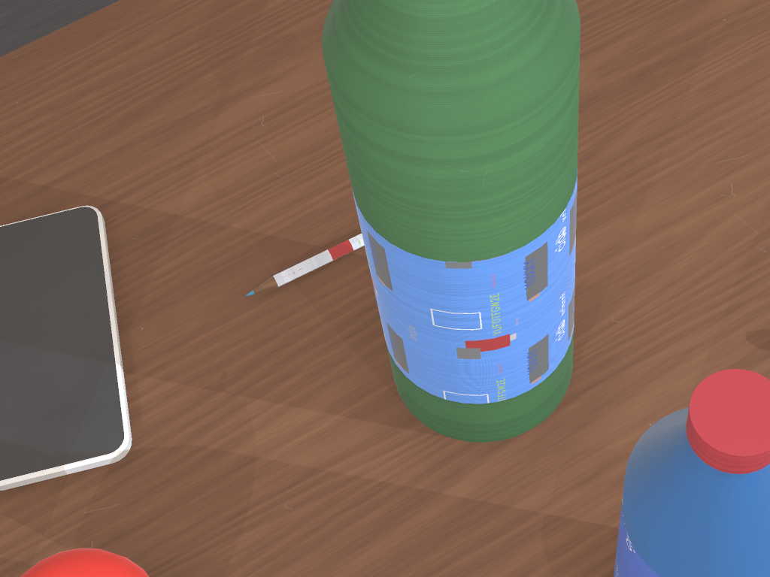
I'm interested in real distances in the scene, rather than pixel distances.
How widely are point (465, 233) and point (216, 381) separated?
22.2 cm

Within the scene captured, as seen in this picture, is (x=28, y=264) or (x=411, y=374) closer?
(x=411, y=374)

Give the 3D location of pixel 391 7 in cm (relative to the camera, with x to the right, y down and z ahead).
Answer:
(0.2, -8.7, 40.8)

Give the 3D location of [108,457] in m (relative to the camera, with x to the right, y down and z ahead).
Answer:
(-0.132, 0.081, 0.627)

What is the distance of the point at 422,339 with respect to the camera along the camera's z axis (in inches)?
21.54

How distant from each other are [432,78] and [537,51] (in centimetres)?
3.5

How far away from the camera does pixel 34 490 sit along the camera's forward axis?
62.9 centimetres

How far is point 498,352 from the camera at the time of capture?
0.55m

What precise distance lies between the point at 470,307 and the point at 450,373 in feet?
0.19

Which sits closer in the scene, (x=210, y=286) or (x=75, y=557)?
(x=75, y=557)

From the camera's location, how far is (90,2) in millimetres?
1850

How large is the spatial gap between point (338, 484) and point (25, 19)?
140.6 cm

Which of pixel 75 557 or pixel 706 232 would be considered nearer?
pixel 75 557

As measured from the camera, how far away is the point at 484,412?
1.939 feet

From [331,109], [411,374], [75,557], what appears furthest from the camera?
[331,109]

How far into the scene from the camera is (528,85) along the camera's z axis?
1.379 ft

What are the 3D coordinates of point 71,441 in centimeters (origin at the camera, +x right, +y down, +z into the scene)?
(-15.1, 7.4, 63.2)

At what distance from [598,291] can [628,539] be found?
20.7 cm

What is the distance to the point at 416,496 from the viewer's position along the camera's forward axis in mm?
606

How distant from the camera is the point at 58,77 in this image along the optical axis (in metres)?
0.77

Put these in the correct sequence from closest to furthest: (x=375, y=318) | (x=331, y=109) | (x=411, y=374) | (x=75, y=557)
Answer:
(x=75, y=557), (x=411, y=374), (x=375, y=318), (x=331, y=109)

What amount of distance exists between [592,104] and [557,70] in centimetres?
29.8

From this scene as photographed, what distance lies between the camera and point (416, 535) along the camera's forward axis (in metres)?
0.60
